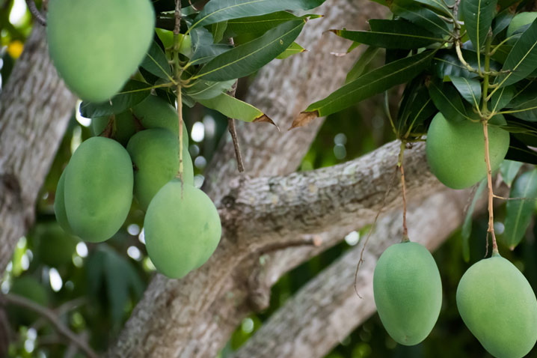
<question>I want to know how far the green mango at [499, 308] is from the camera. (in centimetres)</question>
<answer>98.4</answer>
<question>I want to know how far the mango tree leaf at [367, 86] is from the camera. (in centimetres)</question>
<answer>115.8</answer>
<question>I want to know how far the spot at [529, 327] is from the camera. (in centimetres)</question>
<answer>98.9</answer>
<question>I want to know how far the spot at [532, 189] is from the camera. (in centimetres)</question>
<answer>172.5</answer>
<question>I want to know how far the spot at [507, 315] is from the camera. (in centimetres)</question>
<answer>98.4</answer>
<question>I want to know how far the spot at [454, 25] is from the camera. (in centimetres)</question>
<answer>114.0</answer>
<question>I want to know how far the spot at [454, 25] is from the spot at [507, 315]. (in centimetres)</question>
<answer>34.0</answer>
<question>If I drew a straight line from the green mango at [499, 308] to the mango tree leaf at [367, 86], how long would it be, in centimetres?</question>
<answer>30.9</answer>
